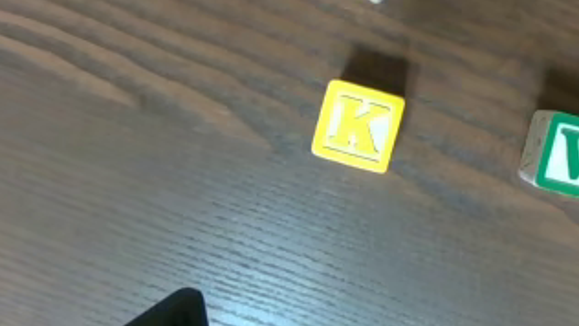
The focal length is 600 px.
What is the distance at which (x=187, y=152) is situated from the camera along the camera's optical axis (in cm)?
27.1

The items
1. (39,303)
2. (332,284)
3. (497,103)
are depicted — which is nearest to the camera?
(497,103)

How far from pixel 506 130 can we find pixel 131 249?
17.1cm

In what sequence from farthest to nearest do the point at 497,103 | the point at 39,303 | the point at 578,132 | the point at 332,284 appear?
1. the point at 39,303
2. the point at 332,284
3. the point at 497,103
4. the point at 578,132

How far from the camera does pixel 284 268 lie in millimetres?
269

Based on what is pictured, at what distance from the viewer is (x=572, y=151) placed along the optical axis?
0.213 metres

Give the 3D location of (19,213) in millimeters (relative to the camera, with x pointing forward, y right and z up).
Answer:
(287, -114, -21)

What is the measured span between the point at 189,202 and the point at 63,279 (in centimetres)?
6.5

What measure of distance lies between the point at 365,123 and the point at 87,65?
0.127 meters

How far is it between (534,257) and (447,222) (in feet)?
0.135

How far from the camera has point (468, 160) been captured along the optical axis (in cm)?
25.0

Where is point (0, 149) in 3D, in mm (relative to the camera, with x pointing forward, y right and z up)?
(285, -121, 7)

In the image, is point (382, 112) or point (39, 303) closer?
point (382, 112)

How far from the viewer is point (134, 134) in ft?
0.900

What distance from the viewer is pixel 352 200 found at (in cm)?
26.1

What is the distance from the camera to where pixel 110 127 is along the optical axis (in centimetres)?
27.6

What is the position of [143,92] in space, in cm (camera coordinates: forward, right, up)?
(27.2, -6.1, 3.1)

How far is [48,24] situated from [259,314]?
0.155 m

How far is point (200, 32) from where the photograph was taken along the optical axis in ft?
0.869

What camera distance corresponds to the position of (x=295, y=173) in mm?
264

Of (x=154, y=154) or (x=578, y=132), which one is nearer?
(x=578, y=132)

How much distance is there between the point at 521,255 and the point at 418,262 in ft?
0.148
